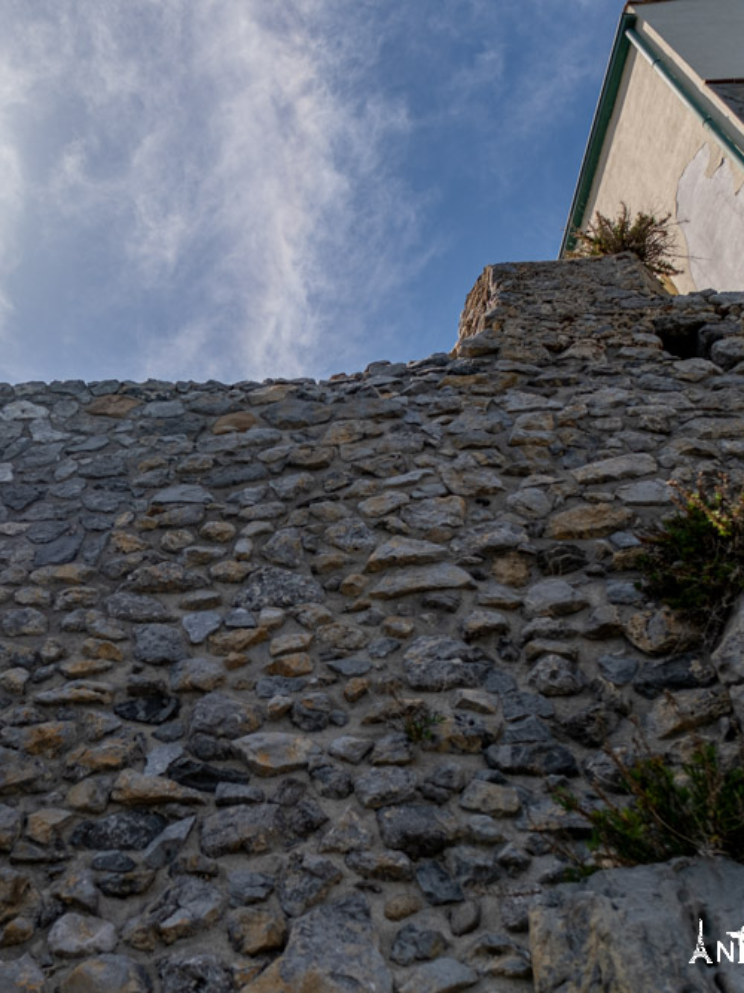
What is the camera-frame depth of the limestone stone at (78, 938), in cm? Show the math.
Edge pixels: (47, 939), (115, 928)
Actual size parallel to the image plane: about 17.6 cm
Size in the image = sqrt((115 - 47)^2 + (939 - 928)^2) = 69 px
Focal length: about 920 px
Distance = focal length * actual size / size in the image = 920 * 17.6 / 69 = 234.7 cm
